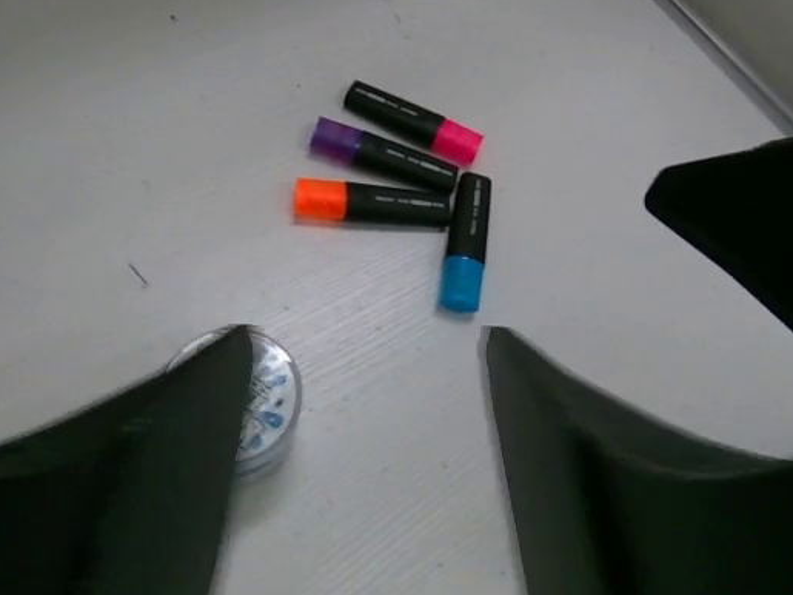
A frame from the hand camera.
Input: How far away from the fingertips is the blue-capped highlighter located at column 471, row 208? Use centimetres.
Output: Measured from the fingertips, the blue-capped highlighter located at column 471, row 208 is 27.5 centimetres away.
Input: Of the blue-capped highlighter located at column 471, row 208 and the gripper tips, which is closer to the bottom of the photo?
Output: The gripper tips are nearer the bottom of the photo than the blue-capped highlighter located at column 471, row 208.
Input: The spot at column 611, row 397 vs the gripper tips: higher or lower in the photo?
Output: In the photo, the spot at column 611, row 397 appears lower than the gripper tips.
